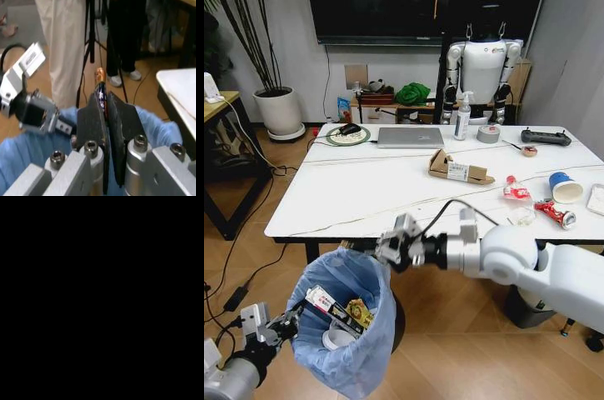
Question: depth from camera for the point at (x=62, y=90)
Answer in a sentence.
Answer: It's 1.03 m away.

Question: How far off is the point at (x=90, y=72) from whoever took this picture? Tell me briefly.
Answer: Somewhere near 2.04 m.

Question: Can you measure the point at (x=27, y=31) to the point at (x=90, y=72)? Tell me briefly.
Answer: Close to 1.69 m.

Question: Need depth of the point at (x=119, y=92) from the camera. Tell me briefly.
Answer: Somewhere near 1.80 m.

Question: Has the point at (x=169, y=27) got more than 4 m of space between it and the camera? Return a boolean.
Answer: false

